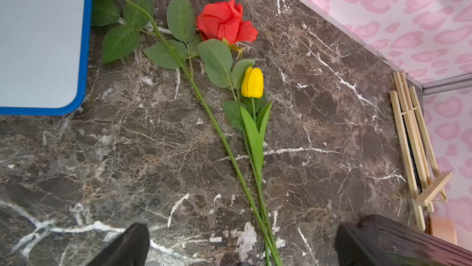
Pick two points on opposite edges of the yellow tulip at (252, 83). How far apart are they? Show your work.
True span ≈ 4.3 cm
Opposite edges: (250, 97), (256, 67)
Apparent span = √((256 - 250)² + (97 - 67)²) = 31 px
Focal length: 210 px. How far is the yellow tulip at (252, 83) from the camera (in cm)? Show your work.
Depth = focal length × true span / apparent span = 210 × 4.3 / 31 = 29.1 cm
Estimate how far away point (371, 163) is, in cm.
48.7
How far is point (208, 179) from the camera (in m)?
0.28
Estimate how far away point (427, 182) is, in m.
0.59
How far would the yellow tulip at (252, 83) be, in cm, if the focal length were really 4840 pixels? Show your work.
Depth = focal length × true span / apparent span = 4840 × 4.3 / 31 = 671.4 cm
